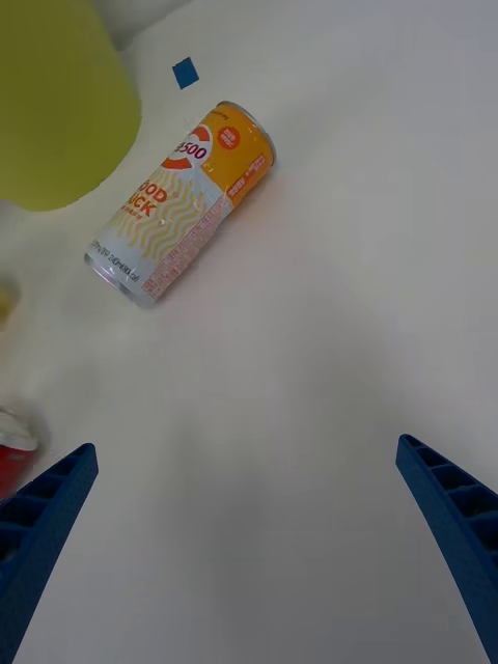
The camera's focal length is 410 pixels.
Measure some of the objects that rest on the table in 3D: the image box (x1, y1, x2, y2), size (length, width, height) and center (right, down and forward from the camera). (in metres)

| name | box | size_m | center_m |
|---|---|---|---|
| orange and white can | [85, 102, 276, 307] | [0.128, 0.037, 0.054] | [-0.036, -0.074, 0.257] |

